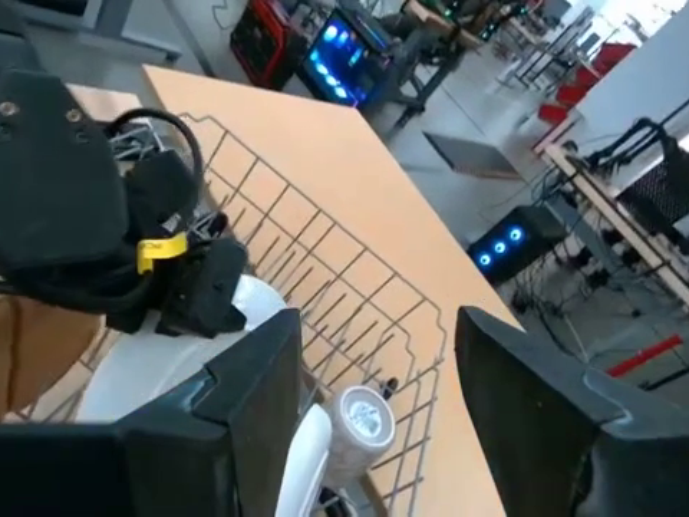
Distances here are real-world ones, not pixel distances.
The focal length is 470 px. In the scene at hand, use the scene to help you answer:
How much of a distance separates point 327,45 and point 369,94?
0.459 metres

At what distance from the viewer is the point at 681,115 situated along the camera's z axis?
10.743 ft

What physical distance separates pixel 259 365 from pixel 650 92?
4306mm

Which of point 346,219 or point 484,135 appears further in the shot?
point 484,135

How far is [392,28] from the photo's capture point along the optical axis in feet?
10.529

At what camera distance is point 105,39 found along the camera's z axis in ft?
8.594

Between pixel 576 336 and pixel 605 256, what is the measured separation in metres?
0.665

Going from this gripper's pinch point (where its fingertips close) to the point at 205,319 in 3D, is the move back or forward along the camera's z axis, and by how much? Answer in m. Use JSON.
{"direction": "forward", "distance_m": 0.140}

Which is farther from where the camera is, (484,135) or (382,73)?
(484,135)

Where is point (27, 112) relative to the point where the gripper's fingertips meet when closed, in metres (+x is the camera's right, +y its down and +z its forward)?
(-0.133, -0.076, 0.070)

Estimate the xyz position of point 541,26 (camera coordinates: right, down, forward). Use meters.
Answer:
(2.273, -2.671, 5.382)

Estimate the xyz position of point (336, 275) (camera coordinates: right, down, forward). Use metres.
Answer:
(-0.016, 0.032, 0.899)

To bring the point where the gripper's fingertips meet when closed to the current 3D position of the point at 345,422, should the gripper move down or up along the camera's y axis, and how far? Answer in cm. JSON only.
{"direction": "down", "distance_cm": 17.1}

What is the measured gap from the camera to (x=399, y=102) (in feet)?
12.256

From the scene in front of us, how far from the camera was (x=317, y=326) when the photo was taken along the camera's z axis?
0.792 m

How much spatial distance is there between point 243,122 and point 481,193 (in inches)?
126.06

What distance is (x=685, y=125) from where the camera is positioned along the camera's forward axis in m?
3.289

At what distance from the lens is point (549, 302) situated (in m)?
3.253

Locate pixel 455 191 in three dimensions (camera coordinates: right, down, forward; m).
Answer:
(0.867, -0.521, 3.660)

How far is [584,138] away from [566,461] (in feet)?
14.166

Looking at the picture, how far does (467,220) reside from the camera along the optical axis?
3405 millimetres

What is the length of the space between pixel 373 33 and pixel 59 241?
3.256 meters

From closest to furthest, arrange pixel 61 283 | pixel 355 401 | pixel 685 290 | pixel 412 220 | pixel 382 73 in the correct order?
pixel 61 283 < pixel 355 401 < pixel 412 220 < pixel 685 290 < pixel 382 73

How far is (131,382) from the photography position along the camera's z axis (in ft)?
1.000

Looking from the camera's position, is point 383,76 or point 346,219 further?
point 383,76

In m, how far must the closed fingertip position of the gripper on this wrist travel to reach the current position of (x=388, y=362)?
0.752

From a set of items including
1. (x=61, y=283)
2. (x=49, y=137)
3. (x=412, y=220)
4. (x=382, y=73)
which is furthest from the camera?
(x=382, y=73)
